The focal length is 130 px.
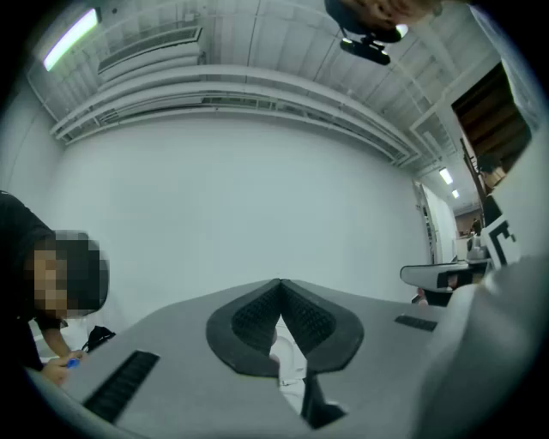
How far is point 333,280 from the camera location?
2.912ft

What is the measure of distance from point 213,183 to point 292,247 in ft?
2.475

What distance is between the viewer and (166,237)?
71.4 cm

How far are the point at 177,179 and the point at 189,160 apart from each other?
19.3cm

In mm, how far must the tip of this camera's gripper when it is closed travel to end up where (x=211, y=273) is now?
795

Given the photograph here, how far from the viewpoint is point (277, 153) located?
3.653 feet

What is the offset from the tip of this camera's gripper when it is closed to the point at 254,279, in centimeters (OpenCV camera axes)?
(-14.3, 33.0, 67.0)

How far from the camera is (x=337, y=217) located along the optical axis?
41.76 inches

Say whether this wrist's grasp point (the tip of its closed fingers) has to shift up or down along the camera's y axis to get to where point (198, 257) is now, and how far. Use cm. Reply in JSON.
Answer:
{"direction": "down", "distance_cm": 19.1}

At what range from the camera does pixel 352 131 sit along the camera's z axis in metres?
1.359

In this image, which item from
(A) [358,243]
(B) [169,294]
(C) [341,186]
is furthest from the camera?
(C) [341,186]

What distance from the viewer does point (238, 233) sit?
83.9 cm

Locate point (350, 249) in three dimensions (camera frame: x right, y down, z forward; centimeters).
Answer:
(63.8, 26.1, 99.9)

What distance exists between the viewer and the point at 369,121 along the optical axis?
1.124m

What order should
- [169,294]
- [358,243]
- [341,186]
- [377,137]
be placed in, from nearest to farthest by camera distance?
[169,294] → [358,243] → [341,186] → [377,137]

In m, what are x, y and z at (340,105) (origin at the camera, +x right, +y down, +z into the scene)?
(0.698, -1.213, 1.026)

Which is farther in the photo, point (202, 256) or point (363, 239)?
point (363, 239)

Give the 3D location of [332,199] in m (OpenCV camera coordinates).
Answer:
(0.514, -0.182, 1.105)

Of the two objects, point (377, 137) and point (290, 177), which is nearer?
point (290, 177)

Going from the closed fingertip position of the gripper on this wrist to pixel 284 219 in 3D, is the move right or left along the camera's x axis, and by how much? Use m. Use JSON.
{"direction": "right", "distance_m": 0.057}

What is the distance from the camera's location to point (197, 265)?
28.44 inches

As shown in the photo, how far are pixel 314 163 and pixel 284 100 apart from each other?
2.403 ft

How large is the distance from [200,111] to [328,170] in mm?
1431

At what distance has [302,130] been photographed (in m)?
1.306

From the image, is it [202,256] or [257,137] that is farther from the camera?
[257,137]

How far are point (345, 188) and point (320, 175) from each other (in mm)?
297

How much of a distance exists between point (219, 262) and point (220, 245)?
0.110 m
